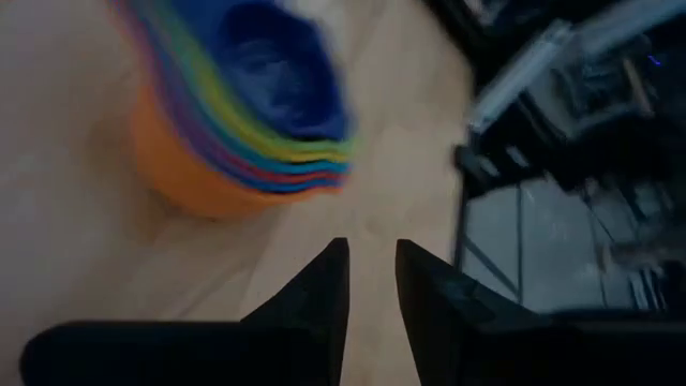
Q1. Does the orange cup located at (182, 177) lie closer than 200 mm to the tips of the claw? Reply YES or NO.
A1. YES

